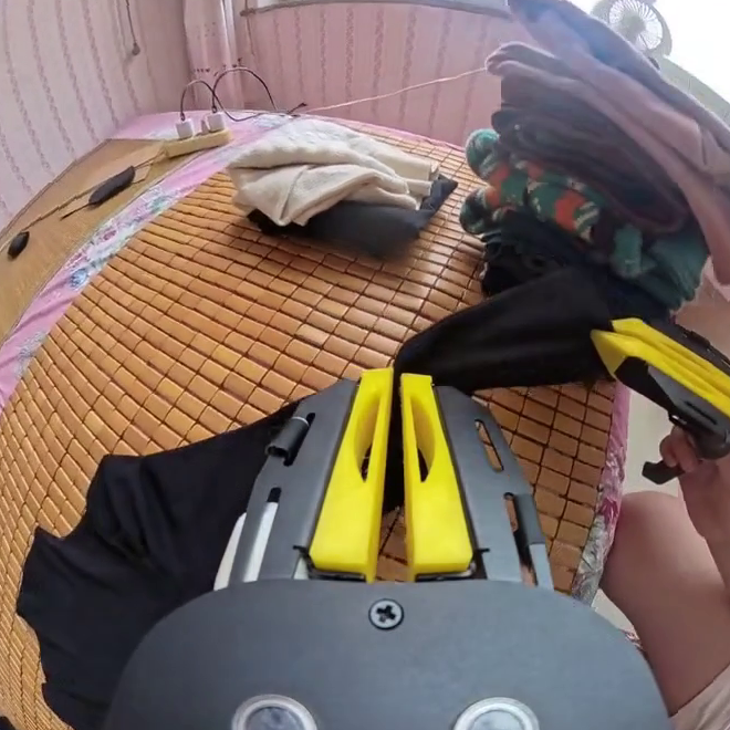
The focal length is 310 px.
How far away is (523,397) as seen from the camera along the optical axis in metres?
0.352

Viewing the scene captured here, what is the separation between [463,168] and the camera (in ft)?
2.043

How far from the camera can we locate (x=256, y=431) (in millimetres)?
337

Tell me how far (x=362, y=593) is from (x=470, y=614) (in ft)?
0.067

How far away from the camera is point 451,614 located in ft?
0.143

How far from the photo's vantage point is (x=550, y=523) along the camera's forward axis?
0.930 ft

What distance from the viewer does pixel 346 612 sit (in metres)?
0.046

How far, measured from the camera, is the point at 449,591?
48mm

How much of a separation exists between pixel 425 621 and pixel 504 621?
1.5cm

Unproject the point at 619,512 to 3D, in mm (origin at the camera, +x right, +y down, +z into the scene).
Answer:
(319, 189, 282)

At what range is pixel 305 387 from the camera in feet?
1.197

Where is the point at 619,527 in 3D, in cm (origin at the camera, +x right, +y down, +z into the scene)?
(30.9, 20.1, 26.8)

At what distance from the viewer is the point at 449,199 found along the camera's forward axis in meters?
0.552

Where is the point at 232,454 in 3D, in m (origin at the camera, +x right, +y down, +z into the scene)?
(-0.149, 0.098, 0.324)
